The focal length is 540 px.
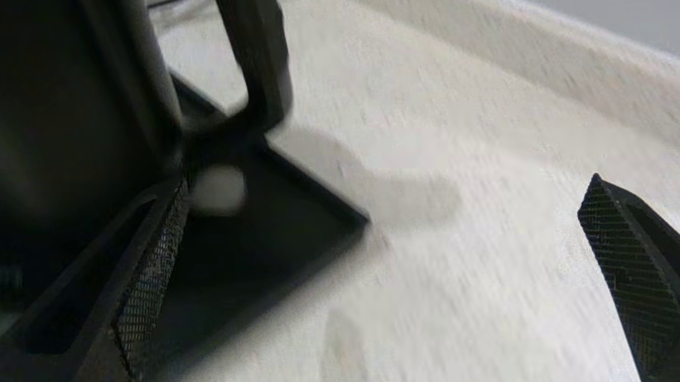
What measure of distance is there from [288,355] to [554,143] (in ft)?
0.65

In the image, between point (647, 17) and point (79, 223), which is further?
point (647, 17)

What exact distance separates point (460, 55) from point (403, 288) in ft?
0.69

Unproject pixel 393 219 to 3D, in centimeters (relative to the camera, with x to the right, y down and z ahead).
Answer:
(2.7, 1.5, 27.3)

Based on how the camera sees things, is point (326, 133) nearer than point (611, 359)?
No

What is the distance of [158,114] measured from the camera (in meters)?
0.23

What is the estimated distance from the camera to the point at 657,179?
0.29 meters

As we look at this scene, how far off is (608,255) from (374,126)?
23.0cm

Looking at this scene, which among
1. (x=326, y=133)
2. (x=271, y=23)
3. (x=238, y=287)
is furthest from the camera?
(x=326, y=133)

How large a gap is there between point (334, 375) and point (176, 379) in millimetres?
63

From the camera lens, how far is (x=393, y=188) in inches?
11.42

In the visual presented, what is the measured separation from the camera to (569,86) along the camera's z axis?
13.46 inches

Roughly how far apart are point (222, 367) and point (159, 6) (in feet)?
1.07

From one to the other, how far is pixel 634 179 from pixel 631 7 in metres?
0.12

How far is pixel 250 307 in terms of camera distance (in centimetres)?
22.6

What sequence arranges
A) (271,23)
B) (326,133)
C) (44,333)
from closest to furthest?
(44,333), (271,23), (326,133)

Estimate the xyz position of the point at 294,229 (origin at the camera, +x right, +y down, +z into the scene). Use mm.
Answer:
(-22, 19, 262)

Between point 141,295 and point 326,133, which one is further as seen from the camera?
point 326,133

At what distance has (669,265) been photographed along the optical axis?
0.10 m

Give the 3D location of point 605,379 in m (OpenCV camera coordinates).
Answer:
(0.108, 0.077, 0.211)

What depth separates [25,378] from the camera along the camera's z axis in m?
0.07

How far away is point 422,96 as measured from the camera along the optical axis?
0.35 m

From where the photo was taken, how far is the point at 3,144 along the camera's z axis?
0.18 metres
